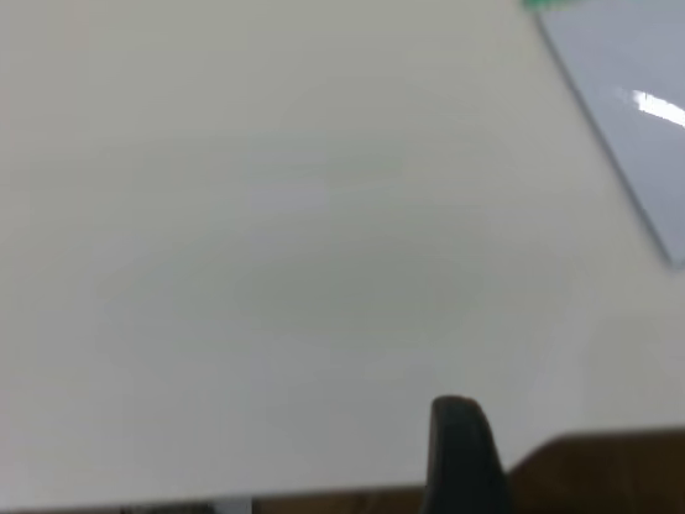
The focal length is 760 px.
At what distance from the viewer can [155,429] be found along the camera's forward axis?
45.9 centimetres

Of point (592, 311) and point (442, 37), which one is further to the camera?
point (442, 37)

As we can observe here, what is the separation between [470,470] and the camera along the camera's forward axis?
0.100 meters

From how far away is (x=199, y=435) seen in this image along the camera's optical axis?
45.7cm

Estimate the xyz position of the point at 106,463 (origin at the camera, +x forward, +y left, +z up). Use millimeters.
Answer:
(451, 141, -124)

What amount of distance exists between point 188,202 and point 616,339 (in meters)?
0.294

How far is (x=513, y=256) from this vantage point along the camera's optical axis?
1.635 feet

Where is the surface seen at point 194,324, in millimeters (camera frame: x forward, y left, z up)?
(486, 95, -43)

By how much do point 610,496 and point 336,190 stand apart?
3.106ft

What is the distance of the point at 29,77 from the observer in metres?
0.565

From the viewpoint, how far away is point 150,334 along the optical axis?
48.4cm

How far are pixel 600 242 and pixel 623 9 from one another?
19.1cm

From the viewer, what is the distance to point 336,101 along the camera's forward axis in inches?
21.64

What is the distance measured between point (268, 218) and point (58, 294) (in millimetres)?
146

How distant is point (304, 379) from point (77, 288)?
6.42 inches

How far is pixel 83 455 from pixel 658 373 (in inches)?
13.83

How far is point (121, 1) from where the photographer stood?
1.934 feet

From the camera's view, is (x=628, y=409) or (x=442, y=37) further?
(x=442, y=37)

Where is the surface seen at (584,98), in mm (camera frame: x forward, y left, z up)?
(543, -170, 112)

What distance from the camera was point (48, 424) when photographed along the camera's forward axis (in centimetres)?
46.2
